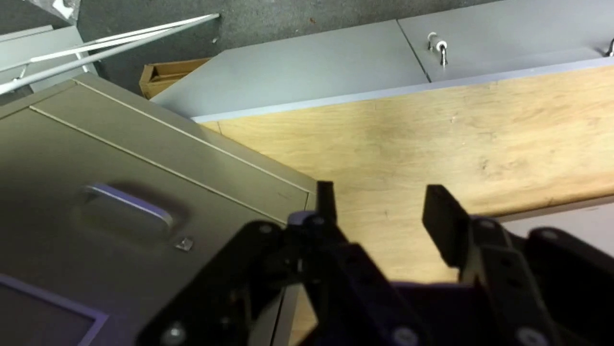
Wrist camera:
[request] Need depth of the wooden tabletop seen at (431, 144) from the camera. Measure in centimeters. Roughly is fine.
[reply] Roughly 58 cm from the viewpoint.
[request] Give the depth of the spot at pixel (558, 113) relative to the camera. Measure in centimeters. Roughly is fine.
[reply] Roughly 53 cm.
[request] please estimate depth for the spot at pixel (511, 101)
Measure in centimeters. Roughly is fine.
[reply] I'd say 53 cm.
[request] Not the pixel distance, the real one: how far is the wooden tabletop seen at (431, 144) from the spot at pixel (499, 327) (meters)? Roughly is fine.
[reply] About 0.54 m.
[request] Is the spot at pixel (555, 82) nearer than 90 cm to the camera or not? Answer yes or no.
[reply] yes
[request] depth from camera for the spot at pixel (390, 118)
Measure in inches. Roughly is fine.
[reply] I'd say 22 in.
